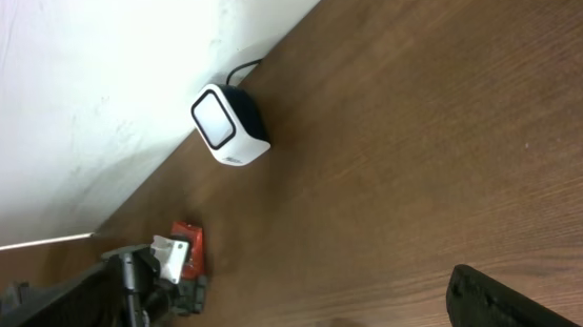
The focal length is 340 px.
**Looking at this photo, would you say point (414,273) is nearer to the camera than point (467,292)? True or false?**
false

**How far into the scene is point (314,177), counting from the camera in centimeters? Use a full sentence.**
Along the camera's viewing axis, point (314,177) is 50.0 cm out.

**Between point (161,128) and point (201,68), what's closest to the camera? Use a full sentence.**
Of point (201,68) and point (161,128), the one nearer the lens is point (201,68).

**For the log: distance between point (467,292) and point (474,9) in centimeters? Use a full sentence.**
The Euclidean distance from point (467,292) to point (474,9) measures 36.2 cm.

**Given point (474,9) and point (169,303), return the one farther from the camera. Use a full sentence.**
From the camera's viewpoint, the farther of point (474,9) and point (169,303) is point (169,303).

**Any idea how far point (169,303) is from point (314,177) in centimeters? Use a full sentence.**
As the crow flies, point (169,303) to point (314,177) is 30.5 cm.

**How long would a straight line from point (201,68) to point (161,128) be in centimeters? Use a full sentence.**
The straight-line distance between point (201,68) and point (161,128) is 19.0 cm.

